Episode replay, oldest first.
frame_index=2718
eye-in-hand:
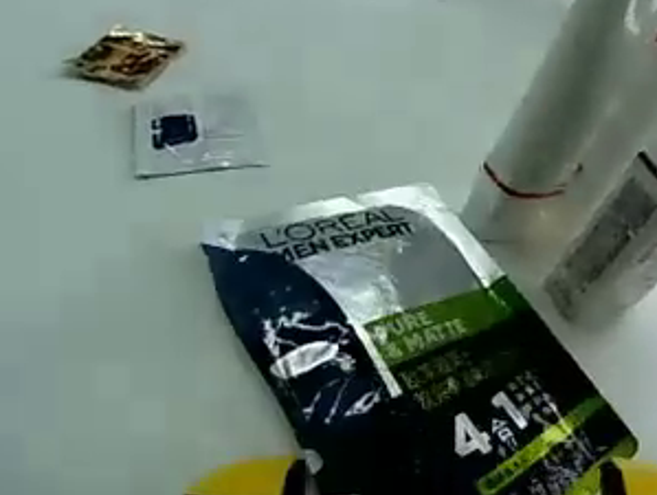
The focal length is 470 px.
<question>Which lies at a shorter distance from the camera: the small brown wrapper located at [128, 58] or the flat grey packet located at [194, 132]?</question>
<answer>The flat grey packet.</answer>
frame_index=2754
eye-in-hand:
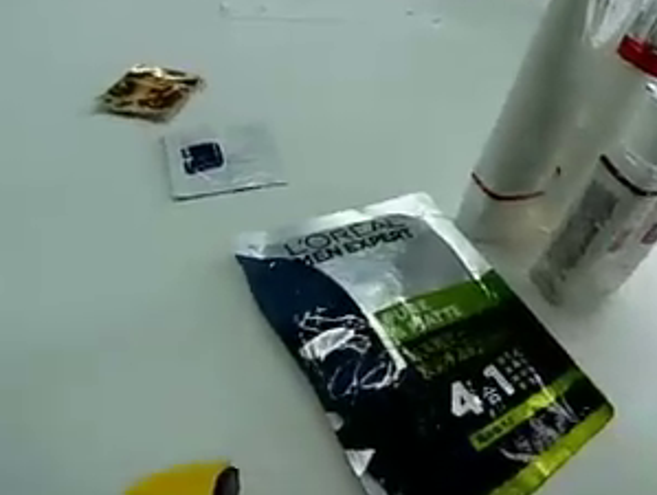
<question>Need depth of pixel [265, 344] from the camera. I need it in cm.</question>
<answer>18.6 centimeters.</answer>
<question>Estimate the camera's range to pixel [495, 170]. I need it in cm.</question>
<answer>22.0 centimeters.</answer>
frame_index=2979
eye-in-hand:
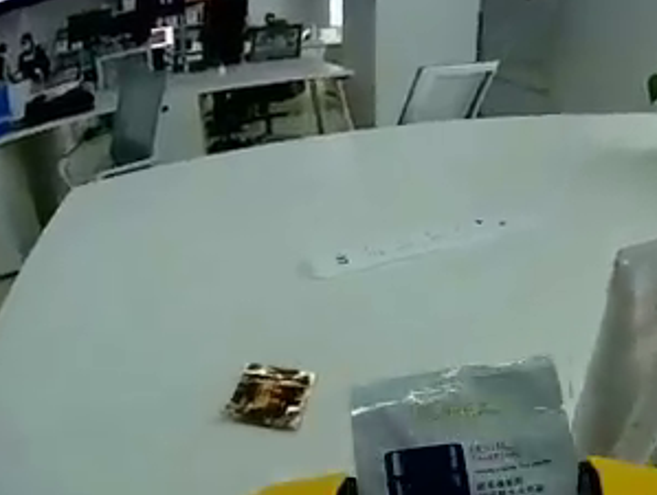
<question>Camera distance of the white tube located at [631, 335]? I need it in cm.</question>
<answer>17.8 centimeters.</answer>
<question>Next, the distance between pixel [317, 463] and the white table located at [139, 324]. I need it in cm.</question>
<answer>27.6 centimeters.</answer>
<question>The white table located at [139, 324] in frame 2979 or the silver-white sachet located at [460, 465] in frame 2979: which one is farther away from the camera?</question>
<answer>The white table.</answer>
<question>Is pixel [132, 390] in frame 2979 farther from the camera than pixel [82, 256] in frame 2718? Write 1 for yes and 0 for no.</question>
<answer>1</answer>
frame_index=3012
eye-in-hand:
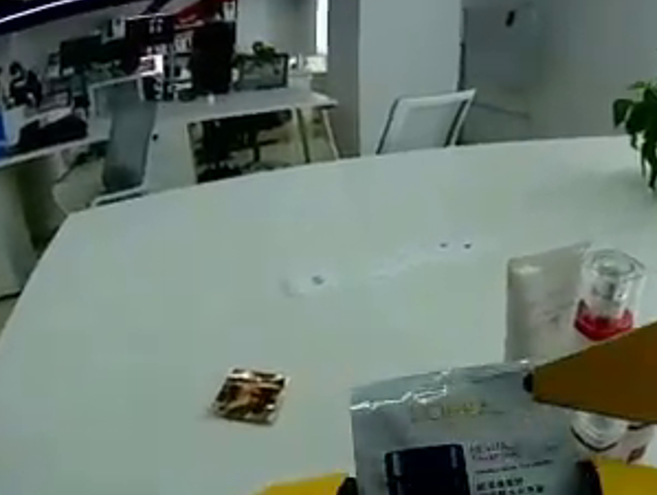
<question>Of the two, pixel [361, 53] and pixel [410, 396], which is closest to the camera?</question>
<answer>Pixel [410, 396].</answer>
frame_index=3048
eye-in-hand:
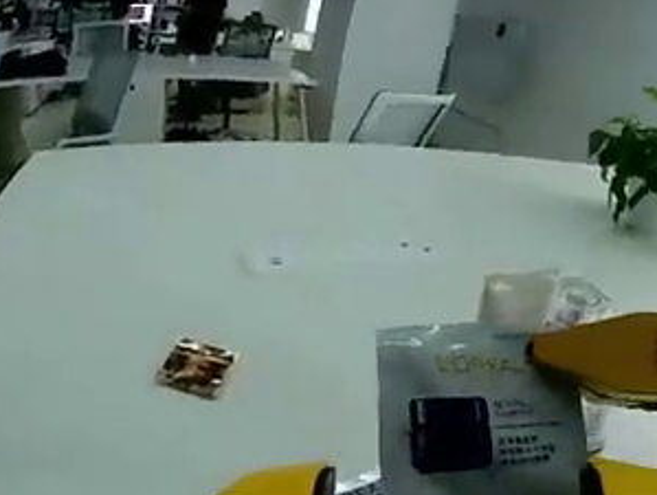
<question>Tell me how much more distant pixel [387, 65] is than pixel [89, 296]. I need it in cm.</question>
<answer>233.8 centimeters.</answer>
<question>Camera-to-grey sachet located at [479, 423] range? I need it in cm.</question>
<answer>12.0 centimeters.</answer>
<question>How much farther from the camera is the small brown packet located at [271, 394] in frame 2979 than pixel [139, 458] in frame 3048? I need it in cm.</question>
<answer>5.6 centimeters.</answer>
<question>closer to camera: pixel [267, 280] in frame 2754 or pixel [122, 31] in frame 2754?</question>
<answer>Pixel [267, 280] in frame 2754.</answer>
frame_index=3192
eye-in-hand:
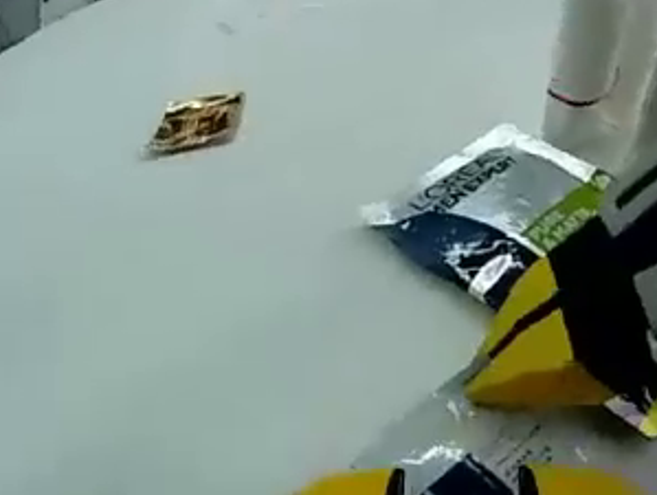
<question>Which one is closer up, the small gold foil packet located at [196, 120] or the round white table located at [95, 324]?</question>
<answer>The round white table.</answer>
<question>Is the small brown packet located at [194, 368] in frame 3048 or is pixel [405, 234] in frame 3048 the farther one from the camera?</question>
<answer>Pixel [405, 234] in frame 3048.</answer>
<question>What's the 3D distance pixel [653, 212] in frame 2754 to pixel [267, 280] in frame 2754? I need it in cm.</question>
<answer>18.8 centimeters.</answer>
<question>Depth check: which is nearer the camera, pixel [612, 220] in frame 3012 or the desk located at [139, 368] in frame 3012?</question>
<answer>The desk located at [139, 368] in frame 3012.</answer>
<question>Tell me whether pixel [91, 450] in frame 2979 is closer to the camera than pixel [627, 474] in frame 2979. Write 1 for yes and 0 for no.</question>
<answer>0</answer>
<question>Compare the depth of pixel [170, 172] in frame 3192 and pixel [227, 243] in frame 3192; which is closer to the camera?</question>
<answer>Pixel [227, 243] in frame 3192.</answer>
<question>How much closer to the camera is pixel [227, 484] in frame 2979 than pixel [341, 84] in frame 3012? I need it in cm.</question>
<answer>271.7 centimeters.</answer>
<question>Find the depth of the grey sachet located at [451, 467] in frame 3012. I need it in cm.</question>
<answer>10.3 centimeters.</answer>
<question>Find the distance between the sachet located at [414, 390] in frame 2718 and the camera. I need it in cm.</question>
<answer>15.0 centimeters.</answer>
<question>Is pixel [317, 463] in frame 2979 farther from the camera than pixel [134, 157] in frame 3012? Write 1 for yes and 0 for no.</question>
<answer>0</answer>
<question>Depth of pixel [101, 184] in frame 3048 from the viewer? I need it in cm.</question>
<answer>80.2 centimeters.</answer>
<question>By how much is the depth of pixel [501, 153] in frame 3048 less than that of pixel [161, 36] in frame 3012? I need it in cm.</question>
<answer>125.5 centimeters.</answer>
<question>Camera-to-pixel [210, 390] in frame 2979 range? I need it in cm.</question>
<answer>38.8 centimeters.</answer>
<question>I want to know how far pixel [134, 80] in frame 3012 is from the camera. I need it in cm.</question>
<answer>308.1 centimeters.</answer>
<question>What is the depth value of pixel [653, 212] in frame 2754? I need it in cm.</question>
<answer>18.5 centimeters.</answer>
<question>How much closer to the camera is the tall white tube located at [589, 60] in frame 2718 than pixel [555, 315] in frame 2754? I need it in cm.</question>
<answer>7.4 centimeters.</answer>
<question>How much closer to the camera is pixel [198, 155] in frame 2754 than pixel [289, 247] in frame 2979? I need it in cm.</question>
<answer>33.7 centimeters.</answer>
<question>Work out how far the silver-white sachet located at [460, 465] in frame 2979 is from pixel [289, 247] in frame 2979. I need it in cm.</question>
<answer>50.8 centimeters.</answer>
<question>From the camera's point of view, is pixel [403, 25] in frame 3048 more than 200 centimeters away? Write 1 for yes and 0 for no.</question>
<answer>1</answer>
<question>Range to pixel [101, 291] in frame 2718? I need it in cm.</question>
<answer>15.7 centimeters.</answer>
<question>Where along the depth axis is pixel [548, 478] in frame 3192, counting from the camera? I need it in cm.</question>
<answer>8.7 centimeters.</answer>
